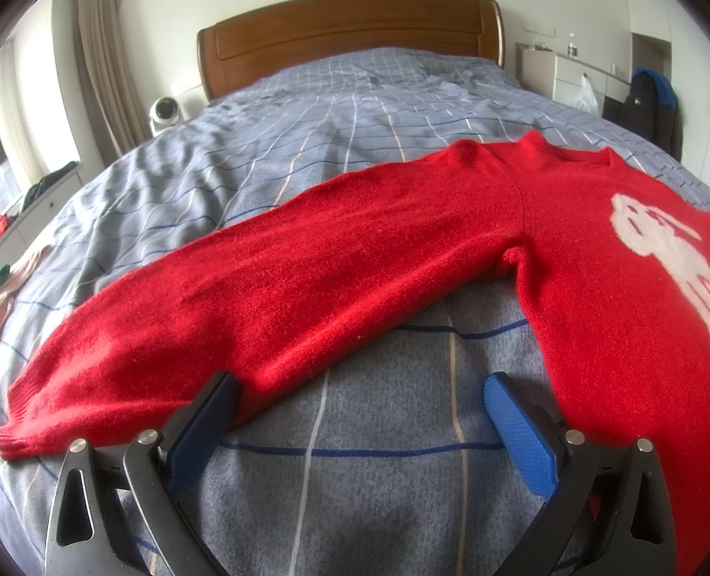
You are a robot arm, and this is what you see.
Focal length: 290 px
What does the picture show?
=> A garment with a pale design on its front is spread on a bed with a wooden headboard, with two gripper jaws in the foreground.
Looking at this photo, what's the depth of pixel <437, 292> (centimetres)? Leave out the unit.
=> 10.2
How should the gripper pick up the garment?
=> Pinch a fold of the fabric gently and lift slowly so the knit doesn't stretch.
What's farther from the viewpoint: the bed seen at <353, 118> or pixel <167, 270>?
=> bed seen at <353, 118>
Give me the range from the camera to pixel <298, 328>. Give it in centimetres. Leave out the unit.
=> 10.4
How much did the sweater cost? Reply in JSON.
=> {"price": null, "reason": "The photo can't show what it cost."}
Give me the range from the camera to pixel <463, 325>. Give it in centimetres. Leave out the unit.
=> 9.9
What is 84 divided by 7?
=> It's 12.
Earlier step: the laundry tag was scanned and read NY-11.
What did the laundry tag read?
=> The laundry tag read NY-11.
